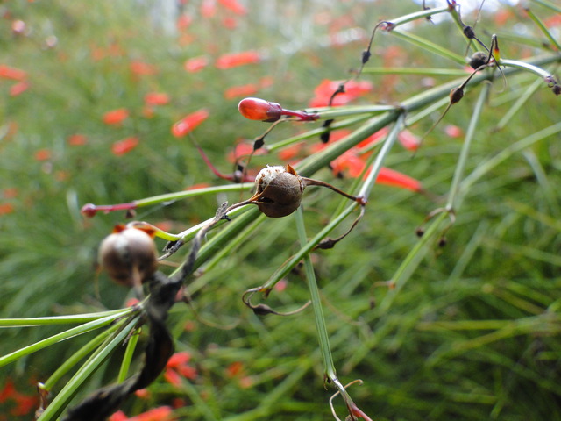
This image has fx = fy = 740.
Q1. Depth-wise, which is further back, the blurred red flower at 341,97 or the scarlet blossom at 397,180?
A1. blurred red flower

Q2. More than 5 cm between the camera and the brown seed pod at 128,256?
A2. Yes

Q3. What's the distance to pixel 476,262 from the camera position, in centimeters?
A3. 19.2

Q4. Work out how far the green stem at 316,302 is from the camera's viewpoint. In centimeters, please.
A4. 9.1

Q5. Check whether the distance from the camera to pixel 63,184 exceeds 11 cm.
A5. Yes

Q6. pixel 286,330 further from lens than pixel 30,212
A6. No

